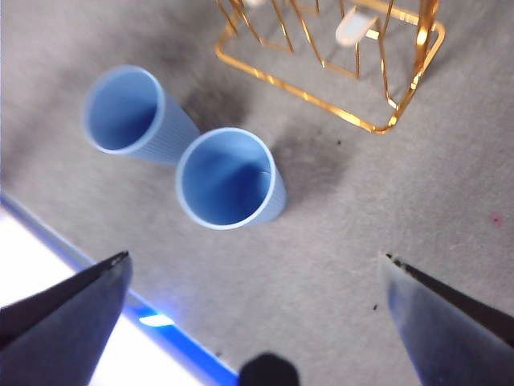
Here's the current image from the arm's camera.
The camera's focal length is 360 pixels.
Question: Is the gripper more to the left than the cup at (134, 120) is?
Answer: No

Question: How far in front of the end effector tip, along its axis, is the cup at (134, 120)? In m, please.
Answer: 0.275 m

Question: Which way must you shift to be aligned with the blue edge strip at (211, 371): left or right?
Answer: Left

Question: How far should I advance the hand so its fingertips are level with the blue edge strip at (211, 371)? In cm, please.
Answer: 16.3 cm

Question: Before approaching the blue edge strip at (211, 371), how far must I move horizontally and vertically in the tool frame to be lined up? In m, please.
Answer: 0.052 m left, 0.231 m down

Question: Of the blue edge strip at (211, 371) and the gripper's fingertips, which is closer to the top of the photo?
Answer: The gripper's fingertips

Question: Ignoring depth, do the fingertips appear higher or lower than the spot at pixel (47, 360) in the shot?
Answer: Higher

